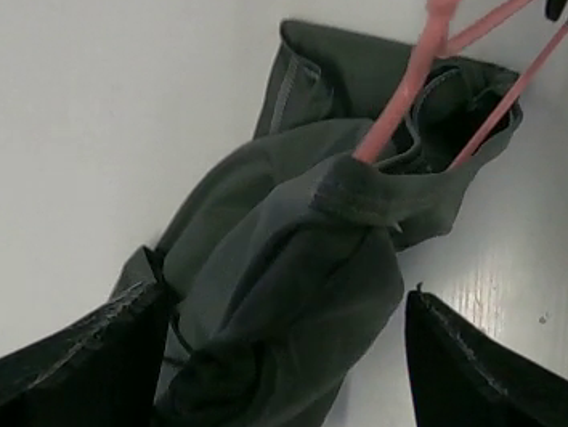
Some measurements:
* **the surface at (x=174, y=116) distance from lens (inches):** 20
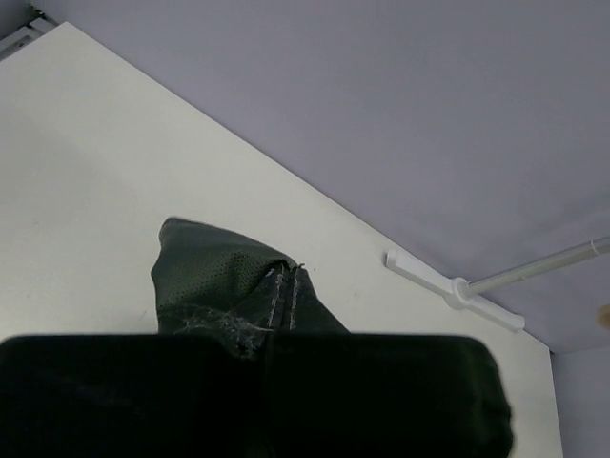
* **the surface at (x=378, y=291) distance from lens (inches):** 25
